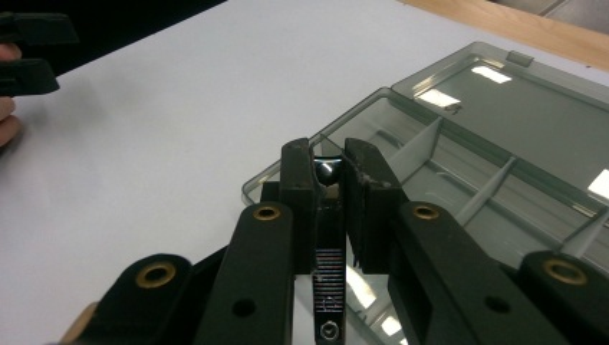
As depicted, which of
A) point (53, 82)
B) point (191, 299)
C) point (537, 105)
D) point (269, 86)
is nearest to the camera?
point (191, 299)

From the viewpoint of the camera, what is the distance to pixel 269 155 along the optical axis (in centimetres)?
24.9

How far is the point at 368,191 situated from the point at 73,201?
0.261 m

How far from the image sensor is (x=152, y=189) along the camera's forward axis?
0.803ft

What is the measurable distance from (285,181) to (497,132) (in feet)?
0.704

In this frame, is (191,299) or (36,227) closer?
(191,299)

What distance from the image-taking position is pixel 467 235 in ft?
0.221

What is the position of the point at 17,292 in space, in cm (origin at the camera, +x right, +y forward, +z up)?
(-19.0, 20.6, -7.9)

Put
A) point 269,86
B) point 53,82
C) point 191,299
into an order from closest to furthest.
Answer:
point 191,299 < point 53,82 < point 269,86

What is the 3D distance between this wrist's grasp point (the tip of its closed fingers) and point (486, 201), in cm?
13.9

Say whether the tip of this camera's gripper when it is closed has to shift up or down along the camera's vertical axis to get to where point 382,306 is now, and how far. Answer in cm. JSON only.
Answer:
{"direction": "down", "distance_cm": 6.2}

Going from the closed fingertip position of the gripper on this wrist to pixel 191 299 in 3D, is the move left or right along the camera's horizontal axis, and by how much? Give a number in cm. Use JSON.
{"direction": "left", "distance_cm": 3.1}

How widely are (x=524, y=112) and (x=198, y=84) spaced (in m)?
0.296

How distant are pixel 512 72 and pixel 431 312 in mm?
282

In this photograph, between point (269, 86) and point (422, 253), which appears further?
point (269, 86)

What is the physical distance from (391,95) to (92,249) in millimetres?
239

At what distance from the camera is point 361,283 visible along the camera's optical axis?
0.177 m

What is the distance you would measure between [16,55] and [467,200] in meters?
0.371

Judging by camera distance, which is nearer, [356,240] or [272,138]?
[356,240]

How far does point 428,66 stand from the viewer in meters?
0.282

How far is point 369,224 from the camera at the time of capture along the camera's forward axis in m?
0.083

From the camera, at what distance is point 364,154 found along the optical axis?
0.329 feet

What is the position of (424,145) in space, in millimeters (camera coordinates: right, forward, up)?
(81, 207, 18)

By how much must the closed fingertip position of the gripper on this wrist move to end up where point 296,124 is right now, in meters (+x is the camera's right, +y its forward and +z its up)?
(-0.015, 0.153, 0.050)

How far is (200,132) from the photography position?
0.276 m

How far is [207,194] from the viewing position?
0.236 m

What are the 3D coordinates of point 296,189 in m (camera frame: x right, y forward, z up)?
(-0.002, 0.082, -0.004)
